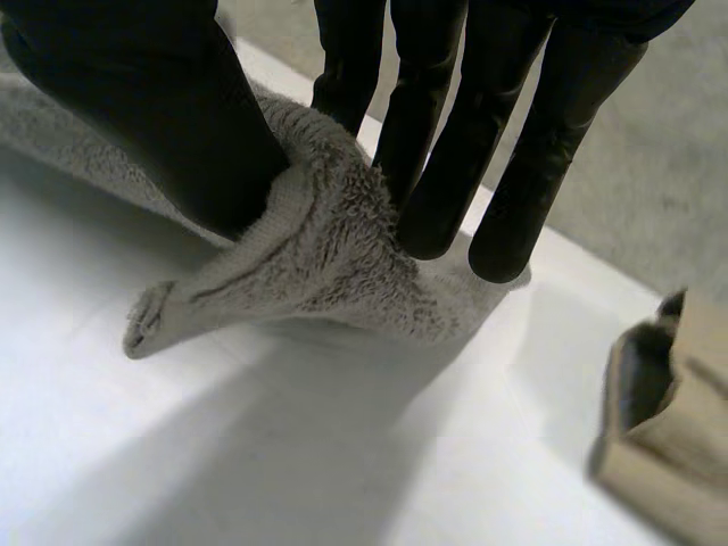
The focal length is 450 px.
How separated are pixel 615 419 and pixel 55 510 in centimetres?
28.5

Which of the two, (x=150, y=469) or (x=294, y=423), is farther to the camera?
(x=294, y=423)

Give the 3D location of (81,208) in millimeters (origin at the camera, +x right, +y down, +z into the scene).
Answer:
(-148, -32, 236)

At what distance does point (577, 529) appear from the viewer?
209 mm

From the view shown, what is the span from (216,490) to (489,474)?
12.8 centimetres

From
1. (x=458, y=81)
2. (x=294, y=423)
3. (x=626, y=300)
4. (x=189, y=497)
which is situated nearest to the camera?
(x=189, y=497)

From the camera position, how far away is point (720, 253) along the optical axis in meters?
0.554

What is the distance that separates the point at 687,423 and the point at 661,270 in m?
0.445

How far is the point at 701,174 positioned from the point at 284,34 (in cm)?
64.5

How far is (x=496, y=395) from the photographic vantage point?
26.4 cm

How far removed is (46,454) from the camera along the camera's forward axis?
14.2cm

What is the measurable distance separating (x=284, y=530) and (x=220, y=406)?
54mm

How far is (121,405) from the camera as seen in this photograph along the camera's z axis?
0.165 m

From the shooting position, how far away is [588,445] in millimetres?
263

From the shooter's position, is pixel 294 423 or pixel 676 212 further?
pixel 676 212

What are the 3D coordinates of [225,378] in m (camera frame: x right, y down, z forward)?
(-0.058, 0.047, 0.195)

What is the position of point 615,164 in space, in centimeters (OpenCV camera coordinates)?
(33.4, -13.7, 58.0)

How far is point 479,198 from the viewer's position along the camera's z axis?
0.606 meters

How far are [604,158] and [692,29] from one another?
16.1 cm

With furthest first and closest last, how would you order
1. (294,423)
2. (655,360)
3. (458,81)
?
(458,81), (655,360), (294,423)

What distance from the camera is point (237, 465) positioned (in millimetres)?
166

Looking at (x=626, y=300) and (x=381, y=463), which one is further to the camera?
(x=626, y=300)

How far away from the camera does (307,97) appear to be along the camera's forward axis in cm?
65.8
